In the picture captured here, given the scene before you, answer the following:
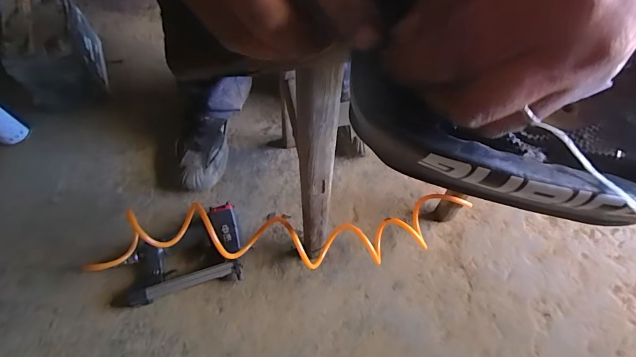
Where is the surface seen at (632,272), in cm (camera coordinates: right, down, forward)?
(62.0, 18.6, 70.8)

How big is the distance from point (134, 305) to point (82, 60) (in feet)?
1.61

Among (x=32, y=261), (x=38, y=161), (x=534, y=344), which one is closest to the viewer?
(x=534, y=344)

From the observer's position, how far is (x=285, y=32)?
18.0 cm

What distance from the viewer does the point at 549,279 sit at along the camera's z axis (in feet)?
2.29

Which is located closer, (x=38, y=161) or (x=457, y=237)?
(x=457, y=237)

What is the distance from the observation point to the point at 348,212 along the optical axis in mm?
748

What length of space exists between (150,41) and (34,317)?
64.1 centimetres

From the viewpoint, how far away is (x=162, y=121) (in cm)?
80.2

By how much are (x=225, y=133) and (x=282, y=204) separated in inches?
7.81

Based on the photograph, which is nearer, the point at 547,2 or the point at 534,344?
the point at 547,2

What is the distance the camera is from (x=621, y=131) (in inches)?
7.26

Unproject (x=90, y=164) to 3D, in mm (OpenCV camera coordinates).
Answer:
(-479, -30, 781)

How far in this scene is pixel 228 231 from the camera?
2.236 feet

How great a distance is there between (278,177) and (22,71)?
1.729 ft

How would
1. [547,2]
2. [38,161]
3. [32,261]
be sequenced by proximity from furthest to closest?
1. [38,161]
2. [32,261]
3. [547,2]

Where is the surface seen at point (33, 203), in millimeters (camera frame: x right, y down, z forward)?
(-601, 53, 785)

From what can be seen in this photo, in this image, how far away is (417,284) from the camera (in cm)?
68.9

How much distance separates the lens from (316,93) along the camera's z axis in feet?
1.06

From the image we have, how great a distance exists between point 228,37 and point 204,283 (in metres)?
0.58

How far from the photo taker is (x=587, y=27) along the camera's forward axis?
12.5cm

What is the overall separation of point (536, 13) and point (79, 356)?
0.79 m
